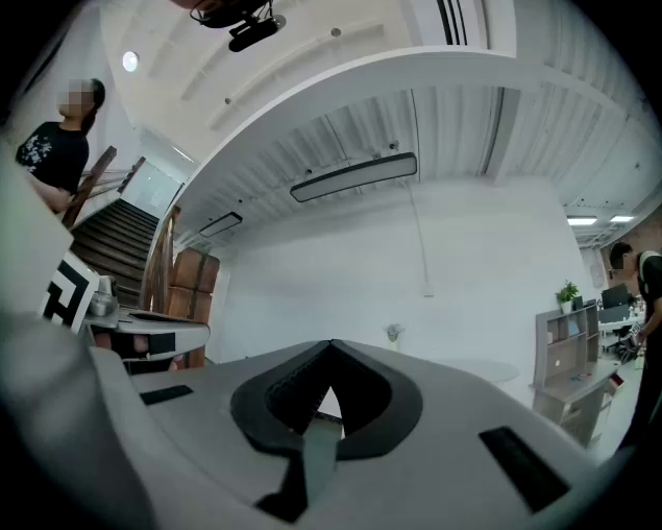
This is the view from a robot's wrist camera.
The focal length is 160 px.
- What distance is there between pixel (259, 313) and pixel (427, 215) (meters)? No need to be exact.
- 2.4 metres or so.
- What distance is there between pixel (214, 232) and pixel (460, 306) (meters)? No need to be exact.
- 3.5 metres or so.
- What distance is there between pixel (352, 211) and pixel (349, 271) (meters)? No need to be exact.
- 0.8 metres or so.
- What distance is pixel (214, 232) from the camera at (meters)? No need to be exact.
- Estimated at 2.4 metres.
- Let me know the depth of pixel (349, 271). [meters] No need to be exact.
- Estimated at 1.7 metres.
